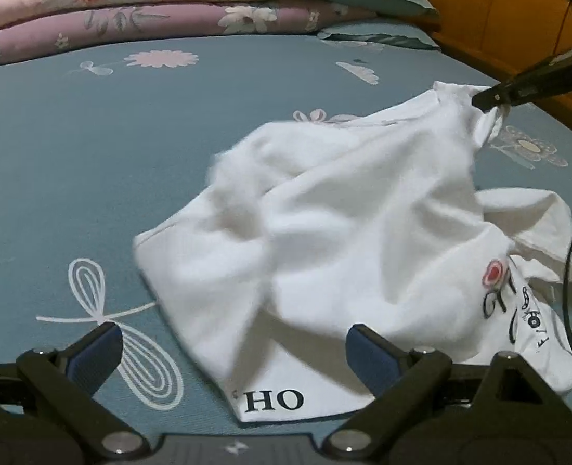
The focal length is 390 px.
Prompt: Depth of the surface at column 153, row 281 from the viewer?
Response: 24.0 cm from the camera.

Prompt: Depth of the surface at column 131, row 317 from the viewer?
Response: 24.4 cm from the camera.

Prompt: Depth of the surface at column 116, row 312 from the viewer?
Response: 24.4 cm from the camera.

